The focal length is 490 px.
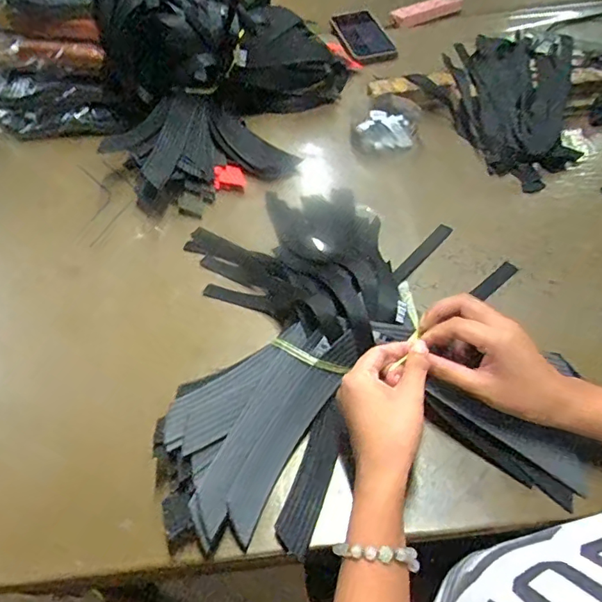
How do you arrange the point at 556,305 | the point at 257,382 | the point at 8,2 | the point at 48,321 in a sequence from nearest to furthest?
1. the point at 257,382
2. the point at 556,305
3. the point at 48,321
4. the point at 8,2

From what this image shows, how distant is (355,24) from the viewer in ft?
2.876

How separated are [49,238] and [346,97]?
497 millimetres

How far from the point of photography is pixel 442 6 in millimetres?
984

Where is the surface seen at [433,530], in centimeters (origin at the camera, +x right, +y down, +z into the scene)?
(11.1, 19.2, 41.0)

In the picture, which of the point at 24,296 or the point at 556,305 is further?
the point at 24,296

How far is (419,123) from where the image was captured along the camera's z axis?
0.713 m

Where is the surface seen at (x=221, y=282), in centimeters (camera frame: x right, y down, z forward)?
(-9.5, -2.2, 58.4)

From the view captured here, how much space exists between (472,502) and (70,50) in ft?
2.469

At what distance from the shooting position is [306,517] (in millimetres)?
417

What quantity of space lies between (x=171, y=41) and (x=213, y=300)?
13.57 inches

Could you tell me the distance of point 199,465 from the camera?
16.38 inches

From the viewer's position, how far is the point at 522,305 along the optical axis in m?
0.544

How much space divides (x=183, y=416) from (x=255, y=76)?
0.531 metres

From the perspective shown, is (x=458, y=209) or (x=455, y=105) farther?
(x=455, y=105)

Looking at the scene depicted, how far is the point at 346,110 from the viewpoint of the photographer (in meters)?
0.748

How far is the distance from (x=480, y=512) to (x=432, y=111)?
1.828 ft

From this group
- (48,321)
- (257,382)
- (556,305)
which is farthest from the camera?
(48,321)

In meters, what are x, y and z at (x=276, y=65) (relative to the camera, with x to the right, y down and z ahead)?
(-0.037, -0.356, 0.740)

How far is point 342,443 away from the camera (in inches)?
17.45

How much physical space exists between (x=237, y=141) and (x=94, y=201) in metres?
0.218

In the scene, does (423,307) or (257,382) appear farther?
(423,307)

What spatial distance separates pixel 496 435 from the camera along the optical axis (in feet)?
1.411
